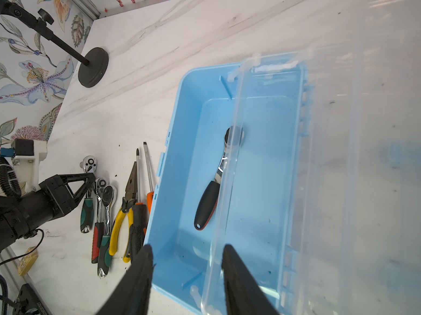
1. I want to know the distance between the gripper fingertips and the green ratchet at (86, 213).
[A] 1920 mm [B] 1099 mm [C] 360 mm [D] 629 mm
[C]
